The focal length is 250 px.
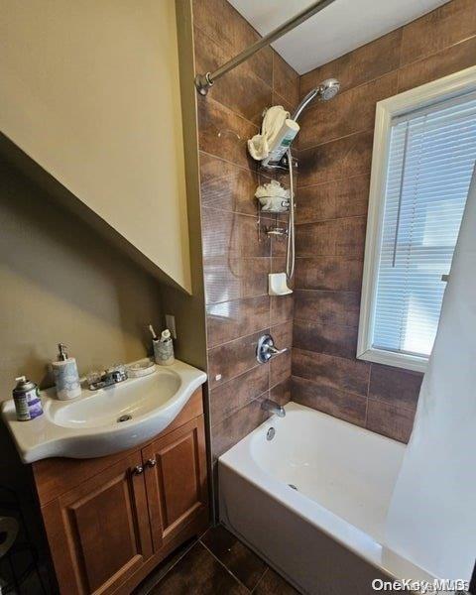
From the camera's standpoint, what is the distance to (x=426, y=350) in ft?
4.41

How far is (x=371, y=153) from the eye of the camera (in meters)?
1.35

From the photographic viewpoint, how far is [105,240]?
119 centimetres

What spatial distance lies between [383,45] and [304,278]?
125 centimetres

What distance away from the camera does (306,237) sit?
1.64 metres

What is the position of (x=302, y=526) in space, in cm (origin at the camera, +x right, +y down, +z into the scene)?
(27, 94, 102)

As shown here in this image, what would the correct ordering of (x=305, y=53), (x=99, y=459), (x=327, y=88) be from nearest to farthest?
(x=99, y=459) < (x=327, y=88) < (x=305, y=53)

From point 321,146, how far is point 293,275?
0.80 m

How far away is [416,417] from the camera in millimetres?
860

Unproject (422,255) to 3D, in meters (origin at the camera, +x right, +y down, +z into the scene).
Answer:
(0.97, -0.22, 1.30)

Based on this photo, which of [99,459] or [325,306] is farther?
[325,306]

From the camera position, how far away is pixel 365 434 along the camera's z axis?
5.05ft

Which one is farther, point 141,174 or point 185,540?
point 185,540

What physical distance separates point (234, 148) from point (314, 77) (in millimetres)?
804

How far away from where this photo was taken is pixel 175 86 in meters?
1.07

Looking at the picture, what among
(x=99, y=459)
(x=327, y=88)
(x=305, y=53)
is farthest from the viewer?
(x=305, y=53)

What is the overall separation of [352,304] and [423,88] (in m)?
1.10

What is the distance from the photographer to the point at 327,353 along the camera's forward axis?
1.66 m

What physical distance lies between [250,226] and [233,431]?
116 cm

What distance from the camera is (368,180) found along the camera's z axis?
1372 mm

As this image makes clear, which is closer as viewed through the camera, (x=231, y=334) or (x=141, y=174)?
(x=141, y=174)

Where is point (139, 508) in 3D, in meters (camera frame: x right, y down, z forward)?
(-0.41, 0.88, 1.04)

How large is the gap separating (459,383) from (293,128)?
1.20 metres
